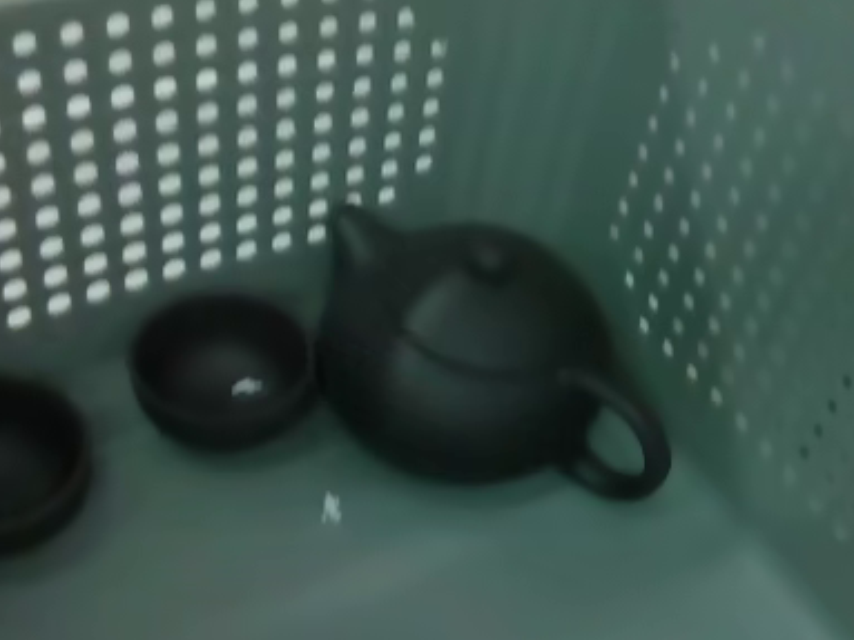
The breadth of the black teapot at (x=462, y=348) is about 8.1 cm.
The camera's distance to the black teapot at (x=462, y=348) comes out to 35.0 cm.
